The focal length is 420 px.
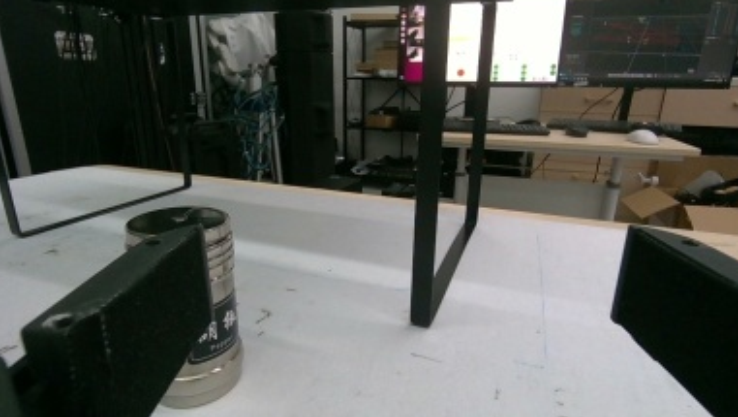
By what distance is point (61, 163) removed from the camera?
1810mm

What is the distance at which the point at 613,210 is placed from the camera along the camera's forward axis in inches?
61.52

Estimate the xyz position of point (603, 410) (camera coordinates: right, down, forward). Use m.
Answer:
(0.103, 0.088, 0.181)

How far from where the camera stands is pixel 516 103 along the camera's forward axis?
2.856 metres

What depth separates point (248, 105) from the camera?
7.958 ft

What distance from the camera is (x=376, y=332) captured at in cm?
23.6

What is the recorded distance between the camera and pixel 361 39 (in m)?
3.333

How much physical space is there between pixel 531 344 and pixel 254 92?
2433mm

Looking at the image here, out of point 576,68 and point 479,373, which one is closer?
point 479,373

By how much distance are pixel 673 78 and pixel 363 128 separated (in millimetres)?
2136

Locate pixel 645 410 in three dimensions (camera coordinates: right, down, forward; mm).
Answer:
(122, 89, 182)

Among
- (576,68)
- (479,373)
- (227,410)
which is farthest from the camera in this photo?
(576,68)

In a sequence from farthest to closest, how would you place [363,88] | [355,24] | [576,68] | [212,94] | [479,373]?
1. [363,88]
2. [355,24]
3. [212,94]
4. [576,68]
5. [479,373]

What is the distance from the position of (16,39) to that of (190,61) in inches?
34.13

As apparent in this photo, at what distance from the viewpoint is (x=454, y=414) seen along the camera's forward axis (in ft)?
0.586

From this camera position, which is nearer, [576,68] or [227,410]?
[227,410]

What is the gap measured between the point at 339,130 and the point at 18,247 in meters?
3.175

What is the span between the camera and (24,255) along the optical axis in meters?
0.329

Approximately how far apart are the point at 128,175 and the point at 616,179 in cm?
156.9

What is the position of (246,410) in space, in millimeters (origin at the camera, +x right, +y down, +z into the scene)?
(-52, 87, 179)

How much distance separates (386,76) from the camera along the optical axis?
3.009 m

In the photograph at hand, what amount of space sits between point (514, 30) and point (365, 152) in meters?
2.149

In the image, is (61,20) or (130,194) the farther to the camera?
(61,20)
